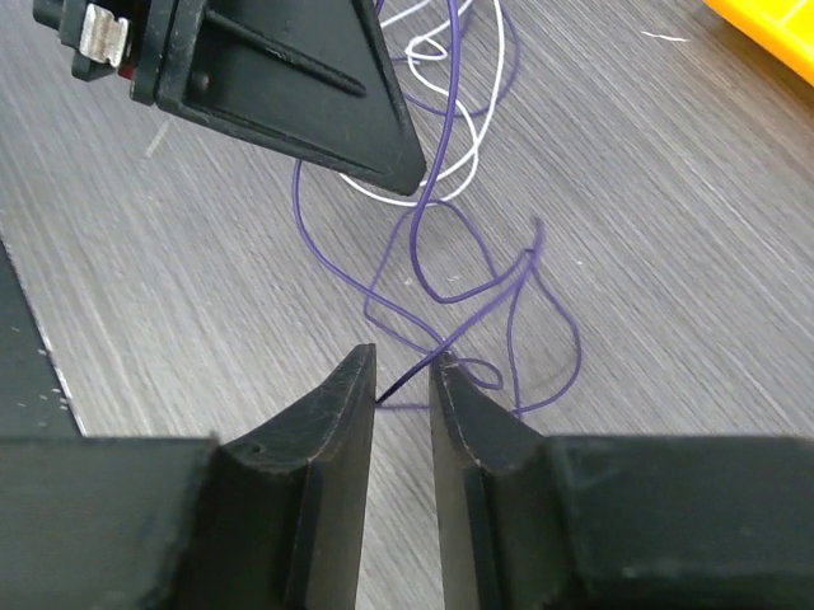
* **the yellow bin at (779, 24) from gripper fingertips:** 9.7in.
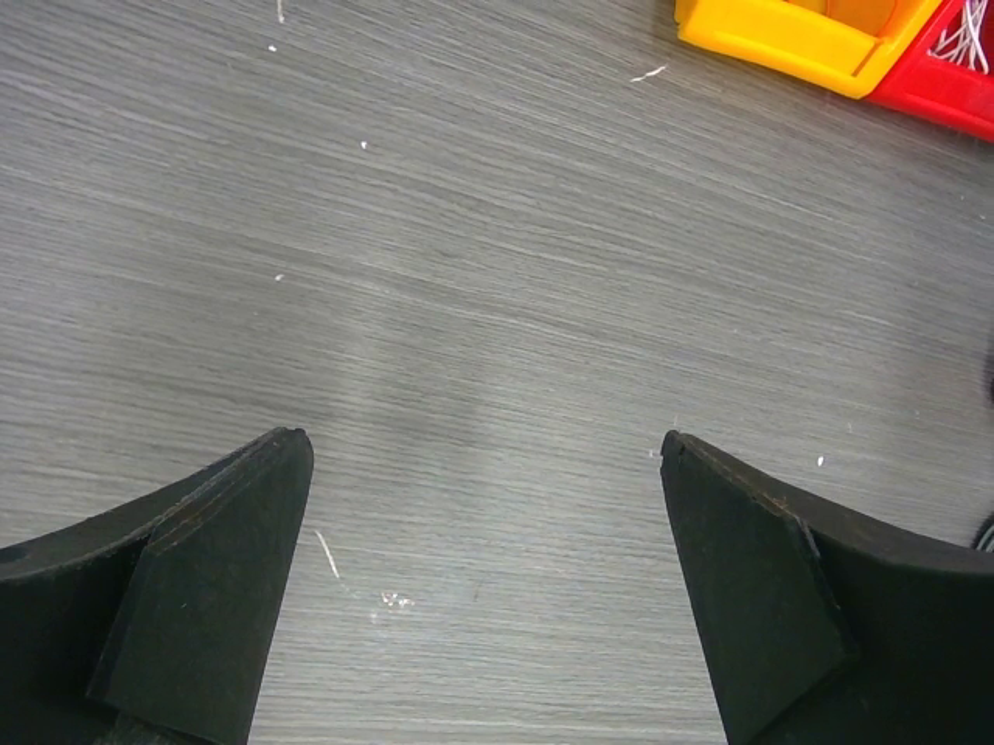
* **the yellow bin at (841, 45) from gripper fingertips:** 12.0in.
